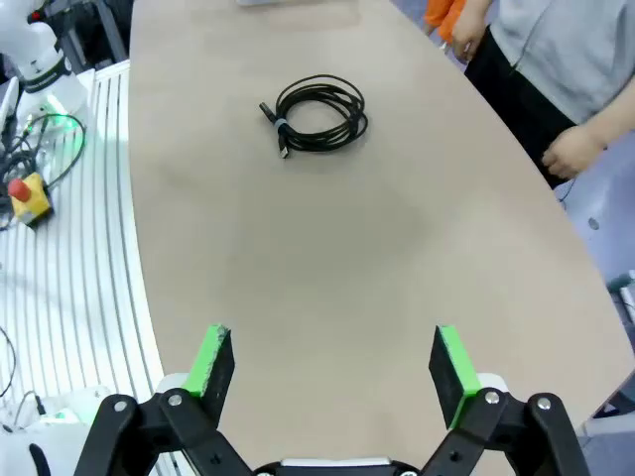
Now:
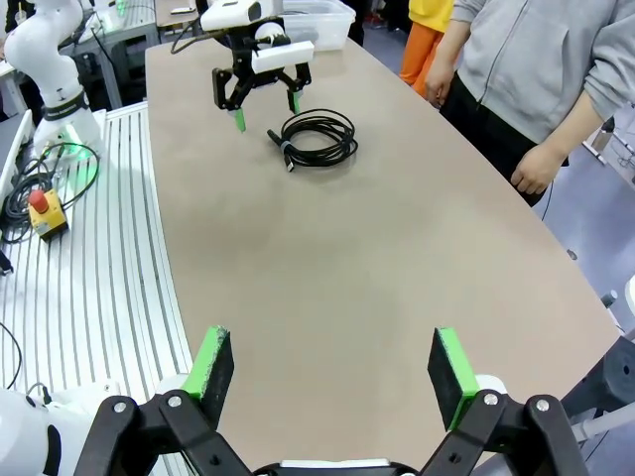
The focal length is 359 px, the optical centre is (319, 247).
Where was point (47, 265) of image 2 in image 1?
[34, 256]
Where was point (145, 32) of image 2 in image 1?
out of view
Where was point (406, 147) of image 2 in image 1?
[426, 123]
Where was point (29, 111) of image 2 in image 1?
[15, 78]
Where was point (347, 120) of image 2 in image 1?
[355, 89]
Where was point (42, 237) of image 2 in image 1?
[28, 225]
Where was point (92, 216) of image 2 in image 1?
[78, 197]
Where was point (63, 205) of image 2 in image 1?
[47, 187]
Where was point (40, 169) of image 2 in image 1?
[22, 146]
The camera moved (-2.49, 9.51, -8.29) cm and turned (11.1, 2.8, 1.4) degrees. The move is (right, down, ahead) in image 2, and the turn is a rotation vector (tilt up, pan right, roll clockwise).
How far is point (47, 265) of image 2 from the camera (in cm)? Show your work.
In image 1: (34, 256)
Lens distortion: too large to triangulate
Estimated depth ~ 58.4 cm
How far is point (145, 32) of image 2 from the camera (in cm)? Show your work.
In image 1: out of view, so can't triangulate
Estimated depth ~ 145.8 cm
